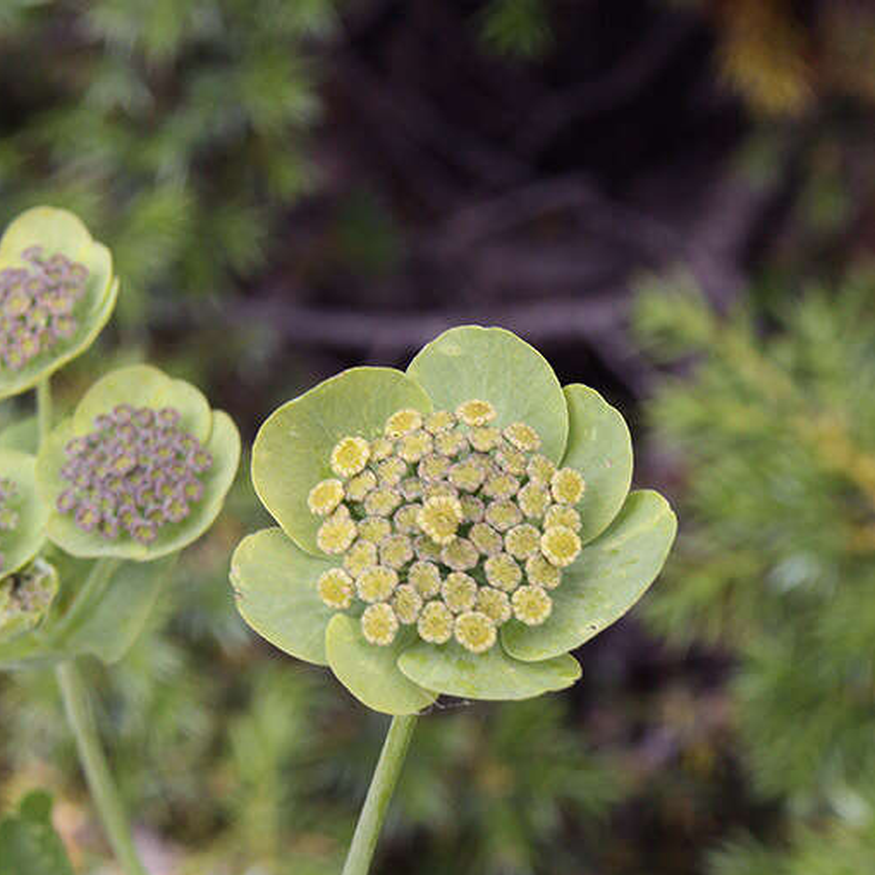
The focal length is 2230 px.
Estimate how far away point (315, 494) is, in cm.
14.1
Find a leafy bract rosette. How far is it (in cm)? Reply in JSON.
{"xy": [447, 526], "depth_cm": 13.6}
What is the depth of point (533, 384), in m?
0.143
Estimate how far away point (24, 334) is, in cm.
16.2
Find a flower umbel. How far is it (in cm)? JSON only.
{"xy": [446, 526], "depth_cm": 13.6}
